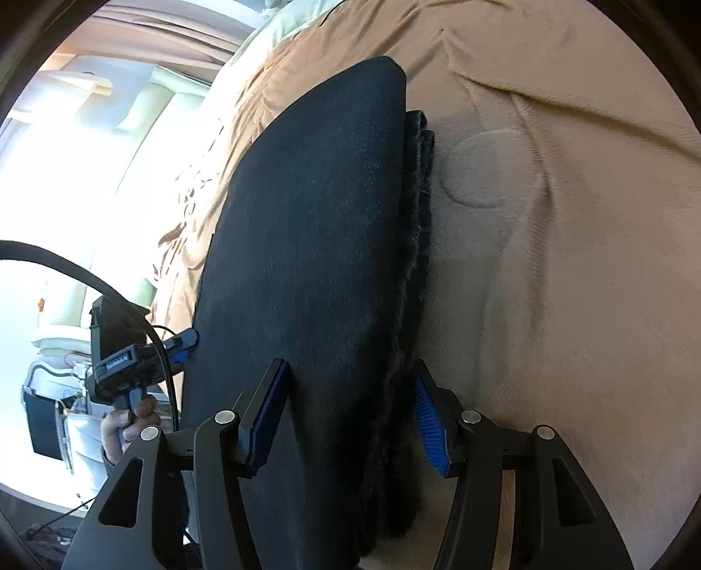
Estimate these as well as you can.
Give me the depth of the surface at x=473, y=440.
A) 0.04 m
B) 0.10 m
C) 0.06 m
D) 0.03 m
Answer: C
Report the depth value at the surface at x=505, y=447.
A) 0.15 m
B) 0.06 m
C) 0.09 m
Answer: B
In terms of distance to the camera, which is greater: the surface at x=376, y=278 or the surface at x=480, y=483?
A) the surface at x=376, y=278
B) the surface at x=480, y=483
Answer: A
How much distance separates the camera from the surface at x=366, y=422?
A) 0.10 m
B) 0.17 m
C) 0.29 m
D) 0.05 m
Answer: A
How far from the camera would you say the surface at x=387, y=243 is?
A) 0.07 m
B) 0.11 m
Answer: B
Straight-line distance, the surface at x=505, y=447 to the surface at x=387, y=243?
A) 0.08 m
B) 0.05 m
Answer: A
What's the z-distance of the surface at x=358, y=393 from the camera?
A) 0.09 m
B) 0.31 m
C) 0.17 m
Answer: A
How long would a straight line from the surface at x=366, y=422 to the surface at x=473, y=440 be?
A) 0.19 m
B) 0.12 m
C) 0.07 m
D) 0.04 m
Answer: D
